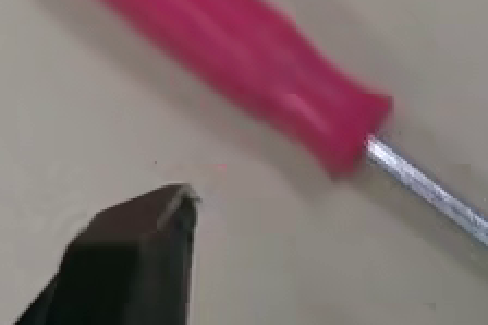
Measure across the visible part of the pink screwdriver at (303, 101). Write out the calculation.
Physical span ≈ 1.6 cm
Endpoints: (283, 129), (332, 64)
Apparent span = √((332 − 283)² + (129 − 64)²) = 81 px
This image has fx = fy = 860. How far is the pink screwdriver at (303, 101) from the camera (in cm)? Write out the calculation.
Distance from the camera = focal length × physical span ÷ apparent span = 860 × 1.6 ÷ 81 = 17.0 cm
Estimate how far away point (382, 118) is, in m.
0.168
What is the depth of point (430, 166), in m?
0.183
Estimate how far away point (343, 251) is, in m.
0.177
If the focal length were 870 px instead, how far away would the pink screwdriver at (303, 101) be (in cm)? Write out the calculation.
Distance from the camera = focal length × physical span ÷ apparent span = 870 × 1.6 ÷ 81 = 17.2 cm
